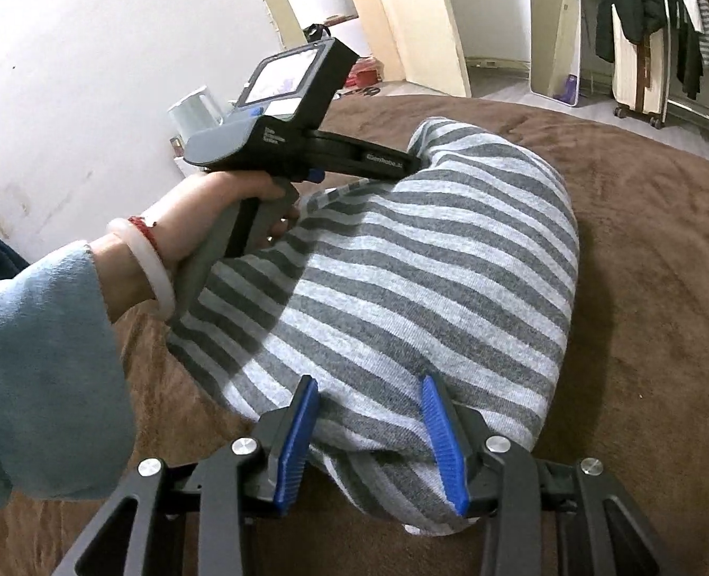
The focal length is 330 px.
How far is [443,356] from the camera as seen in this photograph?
12.5 cm

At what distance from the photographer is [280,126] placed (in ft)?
0.526

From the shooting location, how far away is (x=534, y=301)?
0.133 metres

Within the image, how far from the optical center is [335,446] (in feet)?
0.390

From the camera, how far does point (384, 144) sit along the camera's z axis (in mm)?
397

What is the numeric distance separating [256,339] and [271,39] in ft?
5.480

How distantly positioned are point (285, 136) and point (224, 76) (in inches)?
56.00

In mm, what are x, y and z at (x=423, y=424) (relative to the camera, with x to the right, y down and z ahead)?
(26, 51, 113)

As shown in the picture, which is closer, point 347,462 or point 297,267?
point 347,462

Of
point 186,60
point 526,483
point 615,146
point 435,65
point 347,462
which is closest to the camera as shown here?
point 526,483

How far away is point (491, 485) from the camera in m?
0.063

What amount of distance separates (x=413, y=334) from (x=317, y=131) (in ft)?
0.429

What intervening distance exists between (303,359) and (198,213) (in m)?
0.098

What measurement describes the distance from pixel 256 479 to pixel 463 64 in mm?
1829

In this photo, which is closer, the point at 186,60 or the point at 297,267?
the point at 297,267

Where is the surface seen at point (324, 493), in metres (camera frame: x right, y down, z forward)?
(-0.021, 0.132, 0.180)

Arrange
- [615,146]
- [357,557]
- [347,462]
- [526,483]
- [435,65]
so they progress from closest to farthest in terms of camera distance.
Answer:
[526,483] → [347,462] → [357,557] → [615,146] → [435,65]

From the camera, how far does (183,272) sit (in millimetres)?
171

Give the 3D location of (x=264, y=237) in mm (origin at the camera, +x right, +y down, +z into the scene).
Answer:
(-57, -33, 202)

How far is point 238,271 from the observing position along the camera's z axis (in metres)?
0.171

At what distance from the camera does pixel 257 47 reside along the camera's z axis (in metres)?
1.192

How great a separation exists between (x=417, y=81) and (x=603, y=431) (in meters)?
2.256

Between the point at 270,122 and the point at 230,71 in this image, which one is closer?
the point at 270,122
